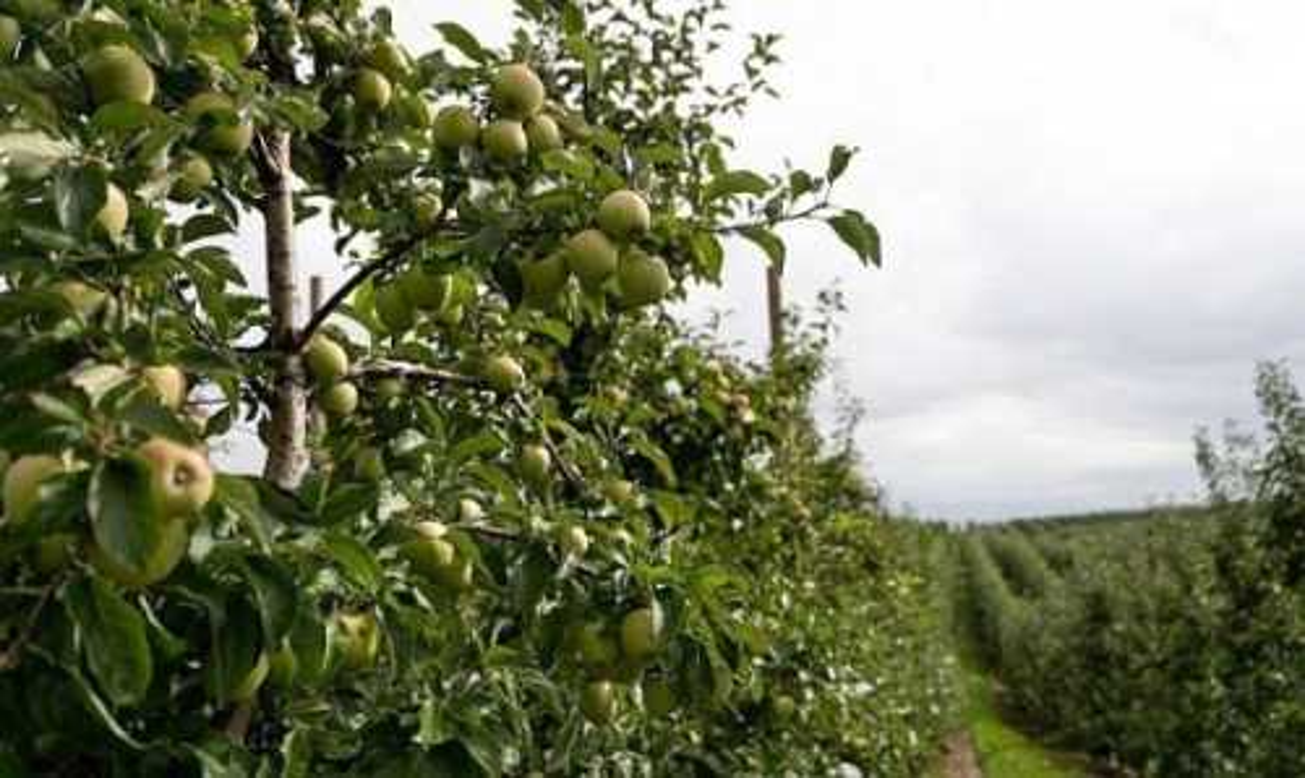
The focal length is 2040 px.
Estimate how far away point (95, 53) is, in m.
1.787
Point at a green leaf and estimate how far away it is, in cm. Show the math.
Pixel: (110, 640)
Edge pixels: (84, 580), (139, 700)
Span in the image = sqrt((139 - 84)^2 + (700 - 580)^2) = 132 px
True span: about 9.9 cm
Depth = focal length * true span / span in the image = 2040 * 9.9 / 132 = 153.0 cm
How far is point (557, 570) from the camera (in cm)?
205.7
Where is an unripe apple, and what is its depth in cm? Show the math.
Pixel: (155, 560)
Edge pixels: (105, 575), (189, 541)
Span in the image = sqrt((189 - 105)^2 + (575 - 541)^2) = 91 px
True span: about 6.8 cm
Depth = focal length * true span / span in the image = 2040 * 6.8 / 91 = 152.4 cm
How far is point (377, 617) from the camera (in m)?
1.927
